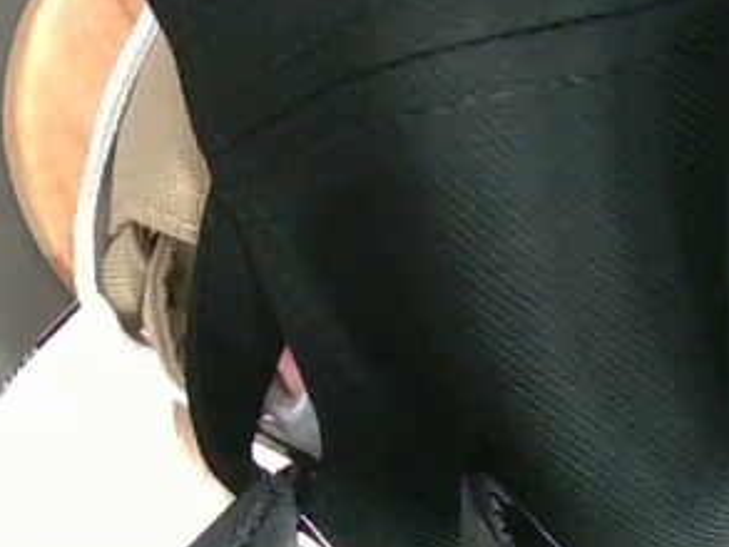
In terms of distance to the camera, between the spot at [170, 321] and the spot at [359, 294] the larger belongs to the spot at [170, 321].
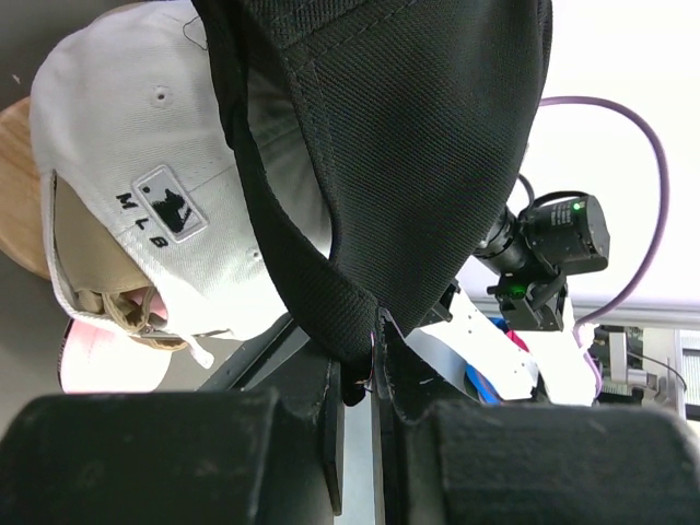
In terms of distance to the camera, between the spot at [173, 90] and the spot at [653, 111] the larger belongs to the spot at [653, 111].
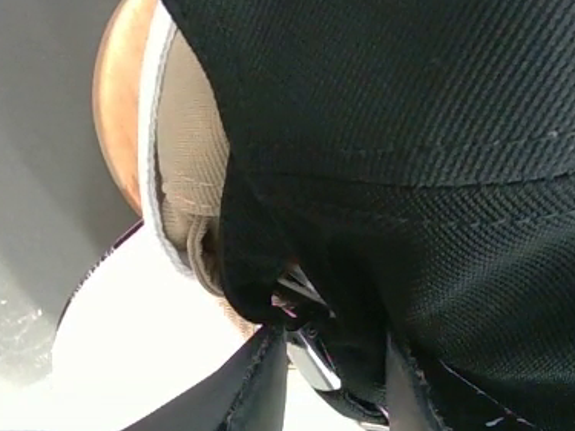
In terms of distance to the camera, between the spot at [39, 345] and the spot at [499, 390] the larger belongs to the spot at [39, 345].
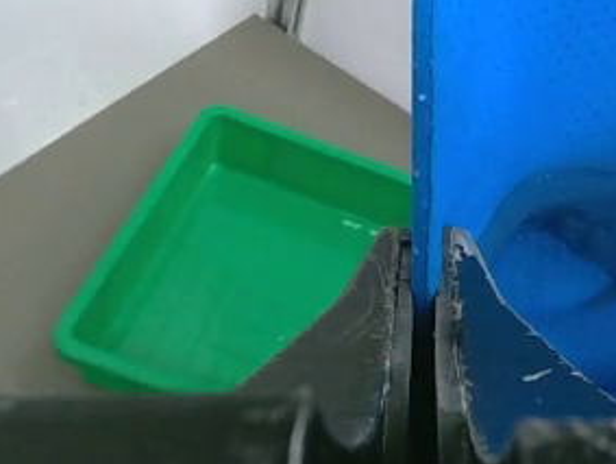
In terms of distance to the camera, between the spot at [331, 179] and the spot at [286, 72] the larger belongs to the spot at [286, 72].
